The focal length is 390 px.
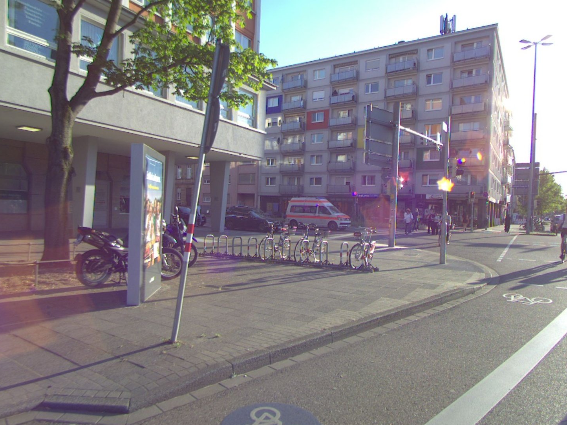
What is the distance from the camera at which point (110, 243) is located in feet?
22.2

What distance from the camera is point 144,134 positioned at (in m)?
14.9

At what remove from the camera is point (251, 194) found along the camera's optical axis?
60.8 meters

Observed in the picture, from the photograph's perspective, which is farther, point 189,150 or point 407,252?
point 189,150

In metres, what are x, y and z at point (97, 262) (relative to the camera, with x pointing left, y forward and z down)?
(3.23, 6.72, 0.84)

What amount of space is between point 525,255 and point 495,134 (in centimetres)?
3412

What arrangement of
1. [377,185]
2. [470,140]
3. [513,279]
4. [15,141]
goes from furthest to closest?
[377,185] > [470,140] > [15,141] > [513,279]

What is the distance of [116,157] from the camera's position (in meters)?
21.1

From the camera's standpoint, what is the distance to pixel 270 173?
186 feet

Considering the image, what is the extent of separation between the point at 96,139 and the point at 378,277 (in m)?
12.6

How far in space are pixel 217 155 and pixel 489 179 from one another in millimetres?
32948

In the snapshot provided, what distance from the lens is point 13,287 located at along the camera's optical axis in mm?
6637

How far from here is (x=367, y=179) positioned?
1933 inches

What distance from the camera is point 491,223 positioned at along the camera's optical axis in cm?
4616

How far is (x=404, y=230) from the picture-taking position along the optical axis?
28.6 m

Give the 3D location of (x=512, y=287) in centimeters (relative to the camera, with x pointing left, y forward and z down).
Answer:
(-475, 822, 149)

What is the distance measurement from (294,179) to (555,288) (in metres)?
47.9

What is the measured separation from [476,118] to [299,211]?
83.2 ft

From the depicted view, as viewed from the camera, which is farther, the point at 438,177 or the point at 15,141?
the point at 438,177

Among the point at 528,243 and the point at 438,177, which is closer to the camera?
the point at 528,243

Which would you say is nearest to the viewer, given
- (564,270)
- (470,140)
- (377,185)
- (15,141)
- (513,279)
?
(513,279)

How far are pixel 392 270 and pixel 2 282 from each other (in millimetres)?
8280

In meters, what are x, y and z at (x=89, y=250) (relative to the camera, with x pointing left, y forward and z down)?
(3.37, 6.68, 0.64)
